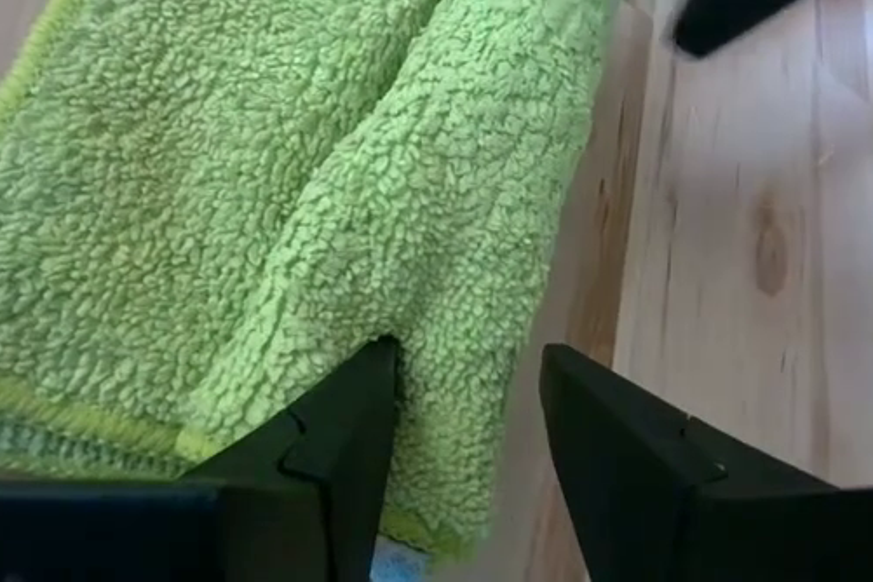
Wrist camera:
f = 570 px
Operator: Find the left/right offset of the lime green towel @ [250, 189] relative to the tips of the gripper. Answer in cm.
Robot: About 4.2 cm to the left.
